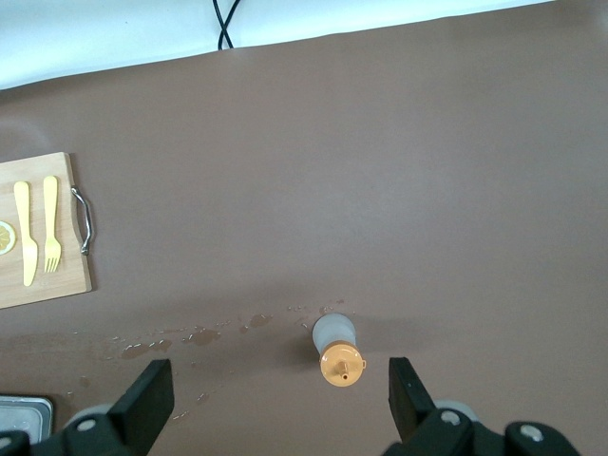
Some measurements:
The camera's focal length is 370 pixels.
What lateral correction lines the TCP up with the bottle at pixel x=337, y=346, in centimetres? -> 5.3 cm to the right
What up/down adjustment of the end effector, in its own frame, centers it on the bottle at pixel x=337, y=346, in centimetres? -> 12.3 cm down
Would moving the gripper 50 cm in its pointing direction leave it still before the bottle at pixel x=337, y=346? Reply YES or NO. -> NO
